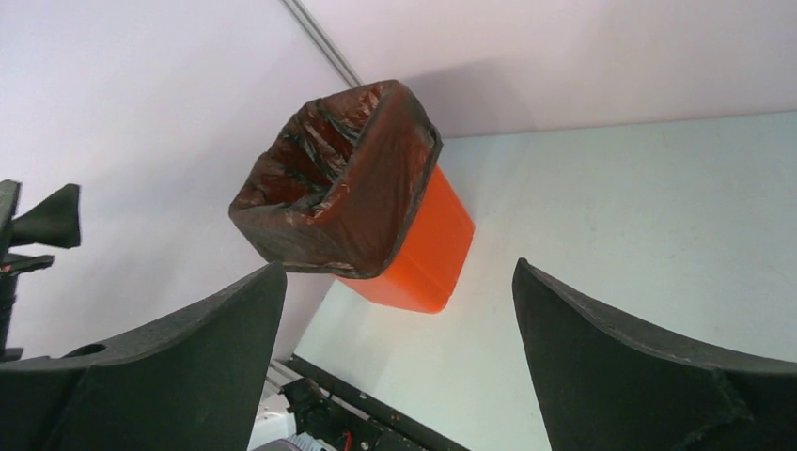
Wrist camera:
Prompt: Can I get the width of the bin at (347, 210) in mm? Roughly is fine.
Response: Approximately 445 millimetres

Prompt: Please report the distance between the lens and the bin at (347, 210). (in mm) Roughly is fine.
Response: Approximately 580 millimetres

